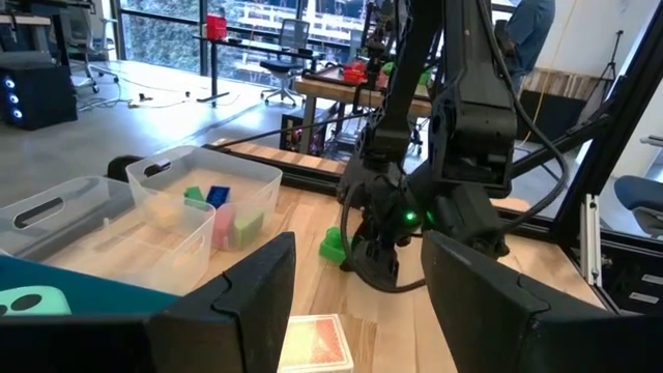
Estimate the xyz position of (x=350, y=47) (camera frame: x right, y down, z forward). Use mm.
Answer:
(210, -1757, 4123)

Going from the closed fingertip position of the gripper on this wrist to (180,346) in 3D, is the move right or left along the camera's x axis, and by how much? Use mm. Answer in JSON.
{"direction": "left", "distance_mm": 28}

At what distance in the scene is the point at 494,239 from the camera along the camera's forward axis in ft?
0.971

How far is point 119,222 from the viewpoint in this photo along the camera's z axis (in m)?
0.477

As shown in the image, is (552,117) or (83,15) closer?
(83,15)

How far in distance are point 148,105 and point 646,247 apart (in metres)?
4.434

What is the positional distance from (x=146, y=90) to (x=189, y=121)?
1.306 meters

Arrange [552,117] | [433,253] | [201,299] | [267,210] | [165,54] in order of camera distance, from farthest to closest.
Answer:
[165,54]
[552,117]
[267,210]
[433,253]
[201,299]

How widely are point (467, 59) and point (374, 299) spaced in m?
0.294

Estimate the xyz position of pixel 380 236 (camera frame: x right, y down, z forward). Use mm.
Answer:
(58, 58, 415)

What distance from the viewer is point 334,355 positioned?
32.0cm

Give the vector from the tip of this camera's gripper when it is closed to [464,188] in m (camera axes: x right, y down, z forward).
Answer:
(0.115, -0.021, 0.211)

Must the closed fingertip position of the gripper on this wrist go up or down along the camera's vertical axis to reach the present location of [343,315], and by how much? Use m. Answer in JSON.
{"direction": "down", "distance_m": 0.128}

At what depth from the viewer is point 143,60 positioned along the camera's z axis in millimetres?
4982

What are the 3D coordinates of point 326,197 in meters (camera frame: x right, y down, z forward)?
(-0.013, 0.015, 0.656)

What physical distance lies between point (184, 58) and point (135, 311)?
5.335m

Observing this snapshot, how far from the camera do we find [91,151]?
2.622 m

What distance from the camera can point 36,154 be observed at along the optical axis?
96.66 inches

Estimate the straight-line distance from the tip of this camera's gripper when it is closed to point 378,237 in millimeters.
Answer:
314

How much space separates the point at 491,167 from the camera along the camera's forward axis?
0.327m

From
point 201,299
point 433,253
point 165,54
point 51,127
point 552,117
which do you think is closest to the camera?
point 201,299

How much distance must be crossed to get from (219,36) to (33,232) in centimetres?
414.4

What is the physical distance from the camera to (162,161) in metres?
0.563

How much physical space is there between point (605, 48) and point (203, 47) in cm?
503.0

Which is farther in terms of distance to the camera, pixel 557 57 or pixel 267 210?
pixel 557 57

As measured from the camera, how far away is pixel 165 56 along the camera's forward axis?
16.015 feet

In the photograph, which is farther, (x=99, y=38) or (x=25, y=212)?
(x=99, y=38)
